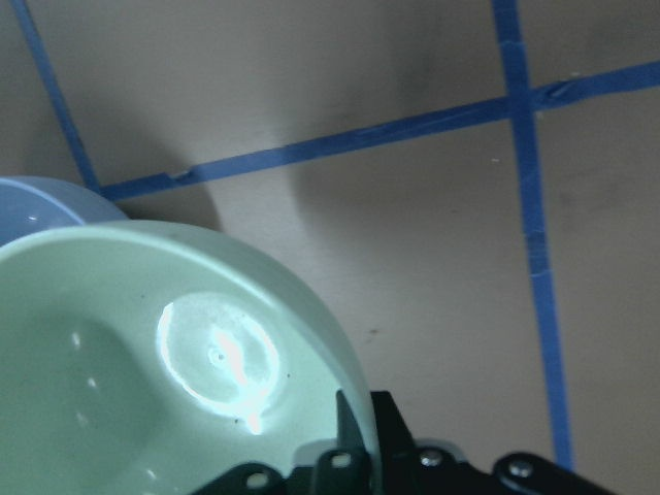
Q1. How far from the camera would you say point 193,39 is?
a) 18.7 inches b) 9.5 inches c) 4.9 inches
A1. b)

Q2. How far would I have to move to get from point 40,250 to point 193,39 in a straight line?
a) 4.0 inches b) 6.1 inches
A2. b)

Q3. Can you tell how far point 86,210 is from the camera?
a) 74.3 inches b) 9.4 inches c) 37.3 inches d) 18.7 inches
A3. b)

Q4. What's the depth to point 204,131?
a) 5.5 inches b) 19.1 inches c) 10.2 inches d) 35.7 inches
A4. c)

Q5. Which one is more distant from the lens: point 232,361 or point 40,250?
a) point 40,250 b) point 232,361
A5. b)

Q6. From point 204,131, how far is point 538,138?
a) 6.6 inches b) 22.8 inches c) 12.3 inches
A6. a)

Q7. Say the depth of point 538,138.
a) 4.3 inches b) 17.0 inches c) 2.2 inches d) 8.6 inches
A7. d)

Q8. Report the depth value at point 458,20.
a) 5.2 inches b) 13.1 inches c) 20.7 inches d) 8.2 inches
A8. d)

